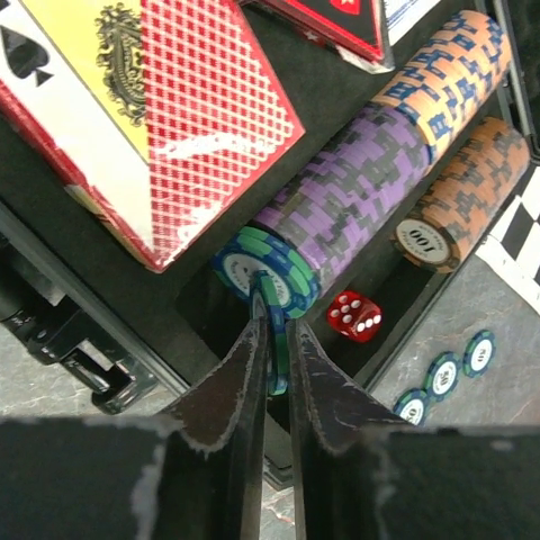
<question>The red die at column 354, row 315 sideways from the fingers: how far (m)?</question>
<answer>Right by 0.033 meters</answer>
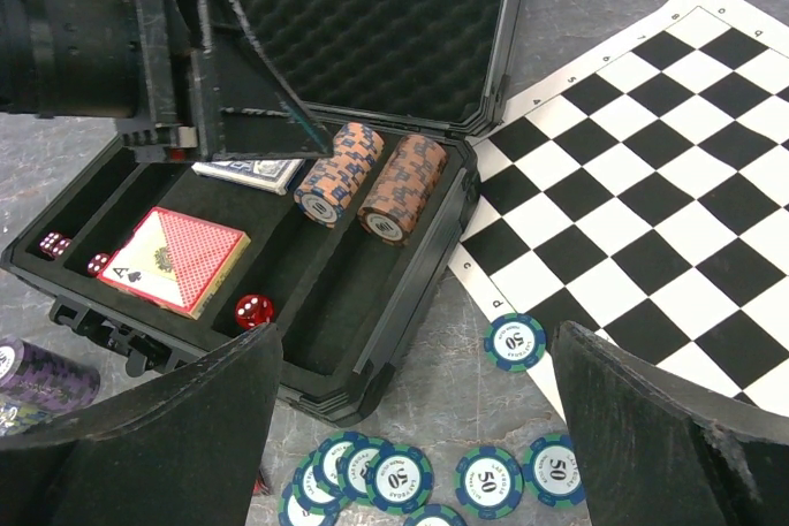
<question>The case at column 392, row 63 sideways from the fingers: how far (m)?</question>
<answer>Left by 0.022 meters</answer>
